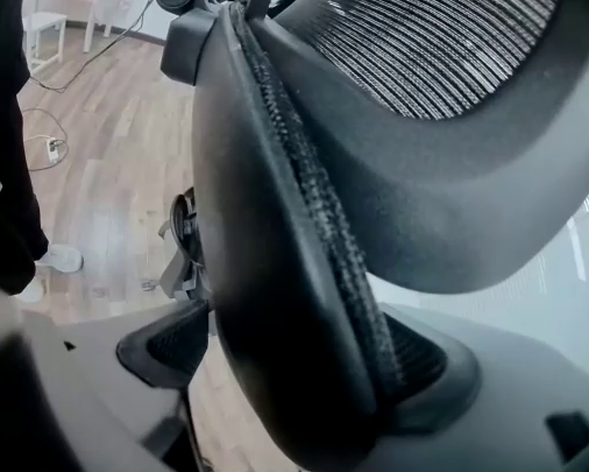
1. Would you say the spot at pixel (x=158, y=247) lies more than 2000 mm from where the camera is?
no
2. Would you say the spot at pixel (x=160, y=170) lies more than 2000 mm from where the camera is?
no
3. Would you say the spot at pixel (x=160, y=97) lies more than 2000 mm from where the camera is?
no
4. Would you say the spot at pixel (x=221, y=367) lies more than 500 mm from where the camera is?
yes
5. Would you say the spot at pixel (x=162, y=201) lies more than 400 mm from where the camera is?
yes
